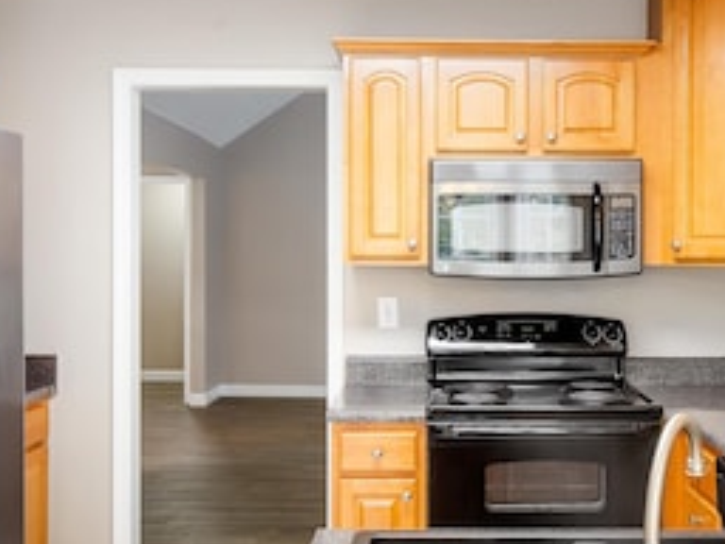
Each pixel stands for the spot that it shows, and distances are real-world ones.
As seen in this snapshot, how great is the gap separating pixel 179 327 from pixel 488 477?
6.66 meters

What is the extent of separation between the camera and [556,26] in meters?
3.39

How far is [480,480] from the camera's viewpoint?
286 cm

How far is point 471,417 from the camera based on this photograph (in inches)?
114

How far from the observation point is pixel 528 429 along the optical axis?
2.85 meters

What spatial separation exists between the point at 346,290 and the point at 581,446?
1144 millimetres

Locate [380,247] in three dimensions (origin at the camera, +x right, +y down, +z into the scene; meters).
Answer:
(0.07, -0.09, 3.20)

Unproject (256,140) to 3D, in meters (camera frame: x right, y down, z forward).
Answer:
(-0.97, -1.24, 8.39)

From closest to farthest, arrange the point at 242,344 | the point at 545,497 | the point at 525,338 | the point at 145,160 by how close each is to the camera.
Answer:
the point at 545,497 < the point at 525,338 < the point at 145,160 < the point at 242,344

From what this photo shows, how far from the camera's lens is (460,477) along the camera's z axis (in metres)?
2.86

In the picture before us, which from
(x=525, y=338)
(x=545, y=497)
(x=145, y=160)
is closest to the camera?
(x=545, y=497)

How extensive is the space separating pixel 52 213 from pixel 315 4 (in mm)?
1301

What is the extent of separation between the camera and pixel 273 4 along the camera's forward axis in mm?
3460

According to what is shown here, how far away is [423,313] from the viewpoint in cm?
352

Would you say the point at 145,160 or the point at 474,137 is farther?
the point at 145,160

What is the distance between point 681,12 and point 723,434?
1452mm

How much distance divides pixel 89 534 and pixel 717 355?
2.52 metres

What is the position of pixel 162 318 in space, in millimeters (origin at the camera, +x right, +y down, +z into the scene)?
(-1984, 460, 9167)

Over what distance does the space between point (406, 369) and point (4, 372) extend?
1468 mm

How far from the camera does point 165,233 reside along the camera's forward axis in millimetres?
9258

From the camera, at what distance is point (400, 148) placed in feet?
10.4

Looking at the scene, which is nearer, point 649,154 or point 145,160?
point 649,154
